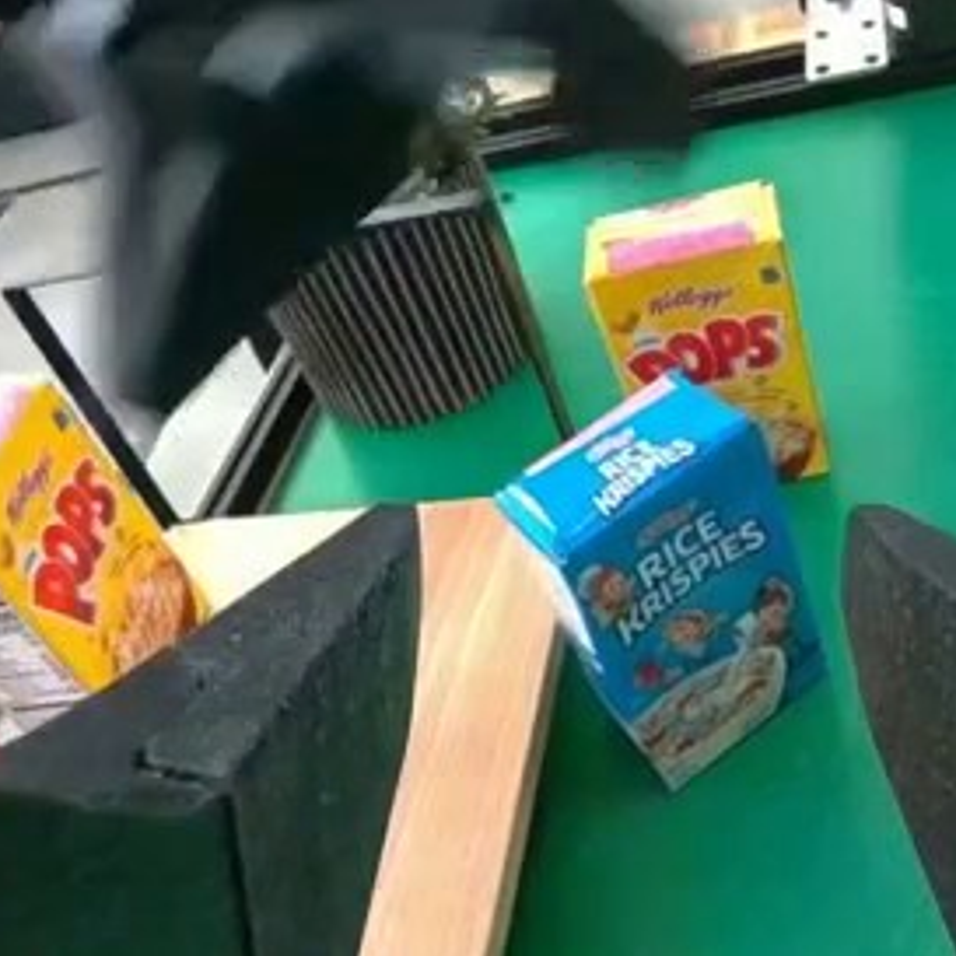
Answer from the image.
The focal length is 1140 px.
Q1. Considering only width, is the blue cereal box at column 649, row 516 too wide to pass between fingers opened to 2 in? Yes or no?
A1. Yes

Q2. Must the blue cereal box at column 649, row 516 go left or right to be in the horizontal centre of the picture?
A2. left

